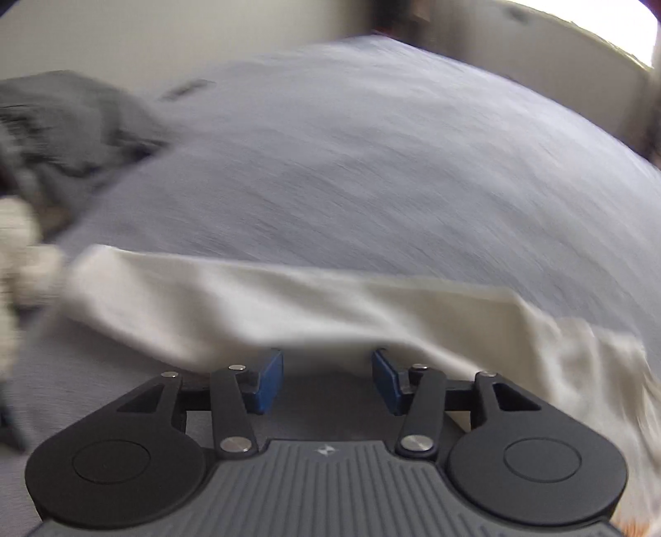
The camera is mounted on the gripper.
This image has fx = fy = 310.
Prompt: Please tell me the depth of point (x=85, y=276) as seen from the camera.
Options: 0.199 m | 0.100 m
Response: 0.199 m

Prompt: From the camera, how far is point (x=106, y=179)?
Options: 0.161 m | 0.310 m | 0.084 m | 0.044 m
Response: 0.310 m

Prompt: I'd like the distance from the camera to point (x=336, y=292).
Options: 0.112 m | 0.210 m | 0.031 m | 0.059 m
Response: 0.210 m

